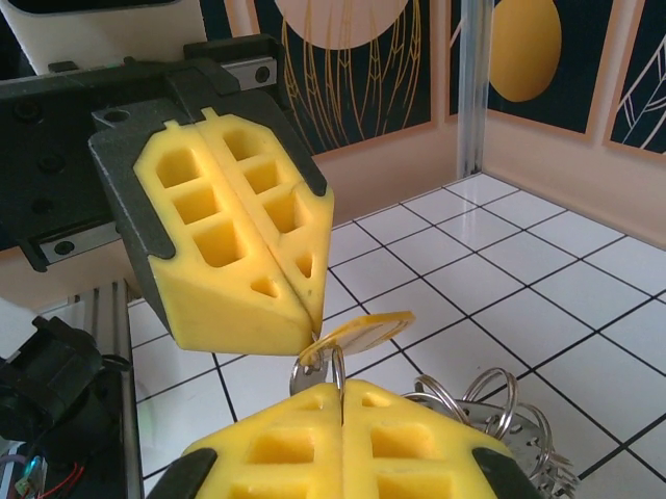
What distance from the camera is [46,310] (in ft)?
2.130

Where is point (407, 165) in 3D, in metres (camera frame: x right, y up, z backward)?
(0.153, 0.180, -0.841)

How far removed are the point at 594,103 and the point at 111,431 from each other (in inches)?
30.80

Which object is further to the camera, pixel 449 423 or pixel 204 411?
pixel 204 411

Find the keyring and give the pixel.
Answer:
(488, 408)

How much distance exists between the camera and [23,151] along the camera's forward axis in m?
0.106

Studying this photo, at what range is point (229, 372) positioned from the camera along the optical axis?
0.492 m

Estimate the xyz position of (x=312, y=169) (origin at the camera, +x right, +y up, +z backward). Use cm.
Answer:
(-0.6, 2.3, -11.4)

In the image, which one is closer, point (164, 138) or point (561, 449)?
point (164, 138)

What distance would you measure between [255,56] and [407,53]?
67.4 centimetres

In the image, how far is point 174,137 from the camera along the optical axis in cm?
10.5

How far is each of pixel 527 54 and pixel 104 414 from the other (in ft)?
2.654

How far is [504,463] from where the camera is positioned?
0.194 ft

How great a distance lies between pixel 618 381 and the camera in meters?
0.411

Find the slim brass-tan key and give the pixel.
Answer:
(376, 331)

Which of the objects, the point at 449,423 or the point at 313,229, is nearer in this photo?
the point at 449,423

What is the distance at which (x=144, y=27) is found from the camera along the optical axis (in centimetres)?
12.3

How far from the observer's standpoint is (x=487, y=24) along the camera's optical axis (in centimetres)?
74.1

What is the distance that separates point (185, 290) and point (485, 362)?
16.93 inches
